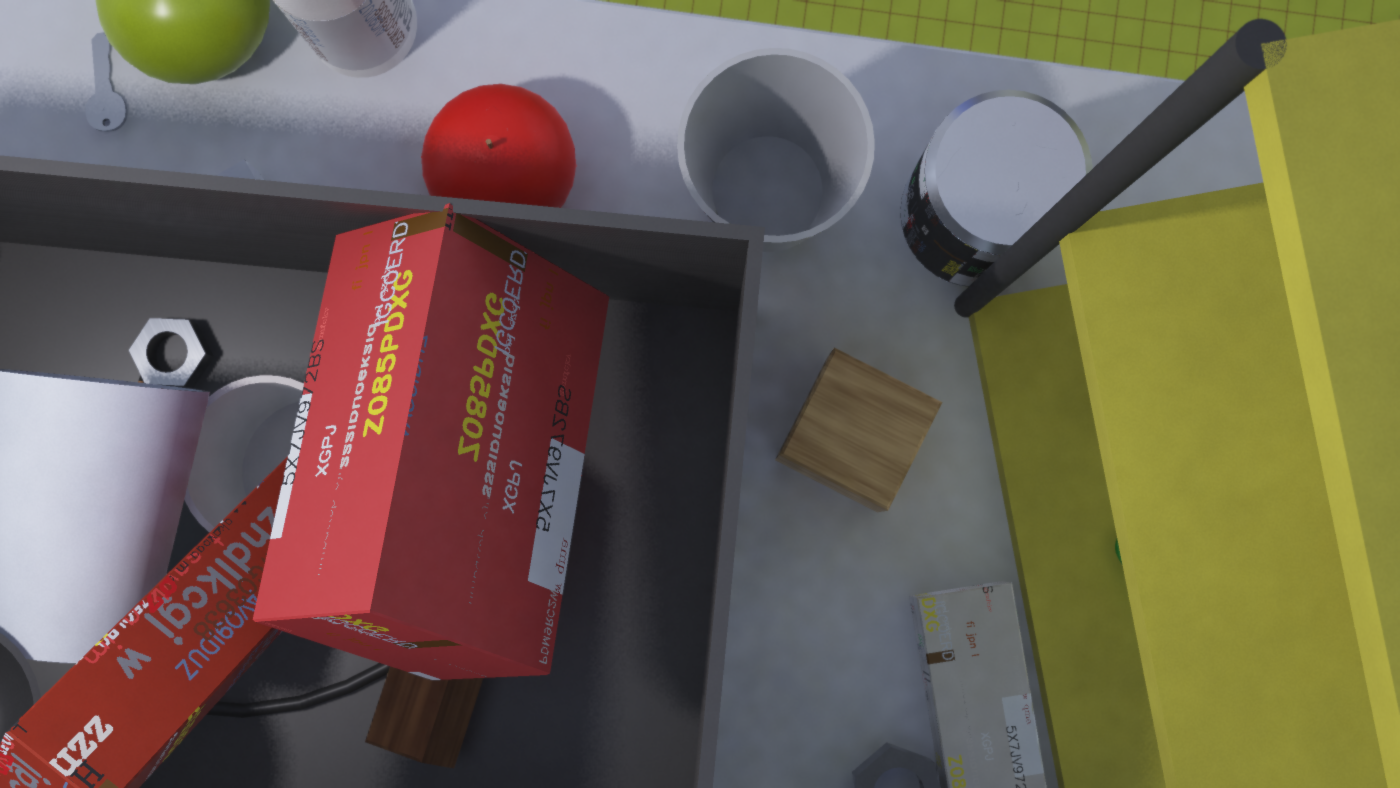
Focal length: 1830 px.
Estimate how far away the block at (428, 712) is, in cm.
84.5
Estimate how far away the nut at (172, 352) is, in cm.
86.0
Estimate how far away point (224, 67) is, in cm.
87.9
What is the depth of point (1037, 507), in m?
0.884
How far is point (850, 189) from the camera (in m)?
0.823
